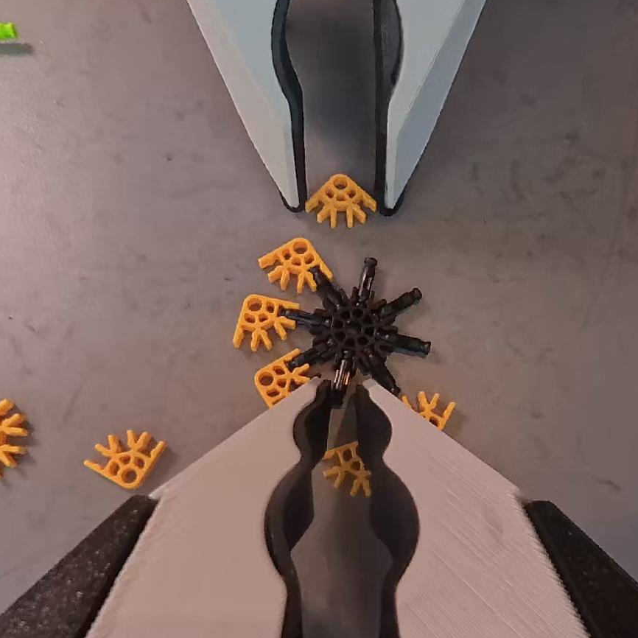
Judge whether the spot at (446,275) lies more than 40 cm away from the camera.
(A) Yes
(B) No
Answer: B
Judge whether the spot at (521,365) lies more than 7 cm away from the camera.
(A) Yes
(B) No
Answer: A
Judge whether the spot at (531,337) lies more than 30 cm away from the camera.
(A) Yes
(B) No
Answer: B
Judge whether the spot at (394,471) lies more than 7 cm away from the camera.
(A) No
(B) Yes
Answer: B
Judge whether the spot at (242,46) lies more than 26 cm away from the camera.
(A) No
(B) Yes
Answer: A
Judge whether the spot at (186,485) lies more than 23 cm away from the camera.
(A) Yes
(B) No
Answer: B
